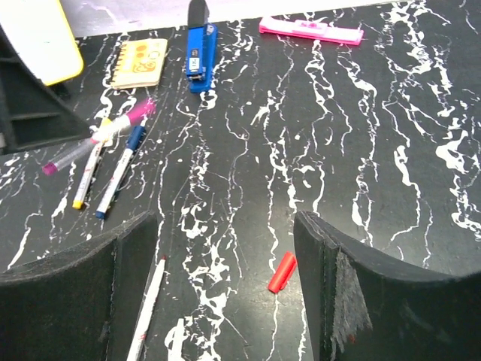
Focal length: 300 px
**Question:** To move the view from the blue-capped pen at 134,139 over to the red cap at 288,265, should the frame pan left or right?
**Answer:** Right

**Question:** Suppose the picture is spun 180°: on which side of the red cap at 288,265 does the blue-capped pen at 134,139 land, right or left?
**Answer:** Right

